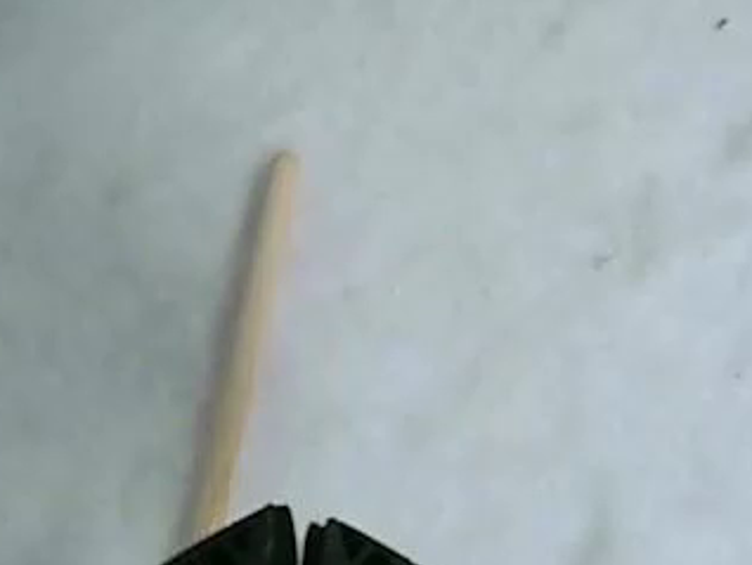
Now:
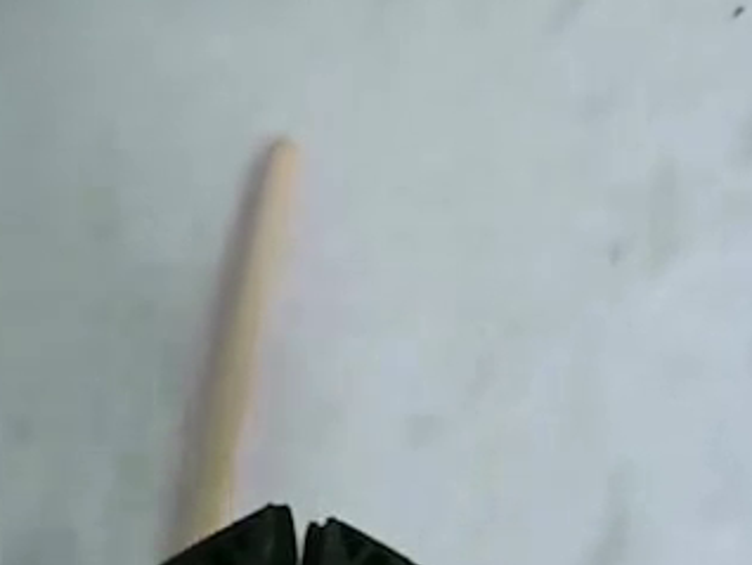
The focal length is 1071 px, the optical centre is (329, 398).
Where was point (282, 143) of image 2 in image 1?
[283, 155]
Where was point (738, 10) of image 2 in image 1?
[721, 22]
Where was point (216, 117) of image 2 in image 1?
[216, 132]
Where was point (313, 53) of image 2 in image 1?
[309, 69]
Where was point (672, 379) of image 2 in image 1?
[657, 381]
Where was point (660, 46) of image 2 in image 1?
[646, 57]
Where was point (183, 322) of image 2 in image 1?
[186, 331]
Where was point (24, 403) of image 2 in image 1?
[35, 409]
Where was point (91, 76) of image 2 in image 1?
[95, 95]
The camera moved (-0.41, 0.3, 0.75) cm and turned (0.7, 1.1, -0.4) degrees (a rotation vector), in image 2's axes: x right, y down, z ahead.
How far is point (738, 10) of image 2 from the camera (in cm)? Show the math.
Match in image 1: (721, 22)
Lens distortion: small
Corrected for the turn = (721, 22) rotated by (-0.7, -1.1, 0.4) degrees = (699, 42)
Parallax in x = 699 - 738 = -39 px
Pixels from centre = 699 - 329 = 370 px
Depth = (focal length · move right - pixels from centre · move ahead) / parallax = (1071 · (-0.41) - 370 · 0.75) / (-39) = (-439.11 - 277.5) / (-39) = -716.61 / (-39) = 18.4 cm
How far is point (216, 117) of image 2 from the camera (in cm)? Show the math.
Match in image 1: (216, 132)
Lens distortion: small
Corrected for the turn = (216, 132) rotated by (-0.7, -1.1, 0.4) degrees = (197, 144)
Parallax in y = 144 - 117 = 27 px
Pixels from centre = 144 - 398 = -254 px
Depth = (focal length · move down - pixels from centre · move ahead) / parallax = (1071 · 0.3 - (-254) · 0.75) / 27 = (321.3 - (-190.5)) / 27 = 511.8 / 27 = 19.0 cm
